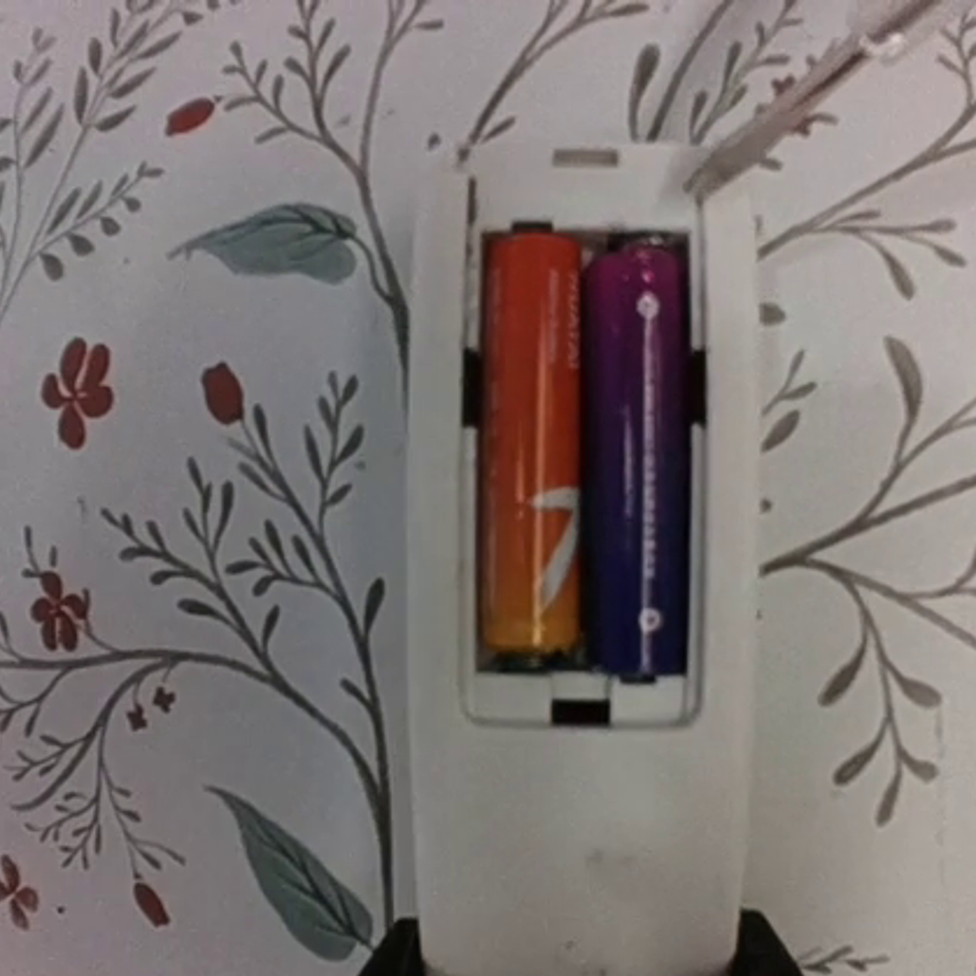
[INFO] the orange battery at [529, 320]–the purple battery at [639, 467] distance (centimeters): 1.8
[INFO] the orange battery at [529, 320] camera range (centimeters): 7.8
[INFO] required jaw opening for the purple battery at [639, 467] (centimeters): 1.0
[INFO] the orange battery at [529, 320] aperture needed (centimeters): 1.0
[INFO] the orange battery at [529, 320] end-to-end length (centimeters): 4.4
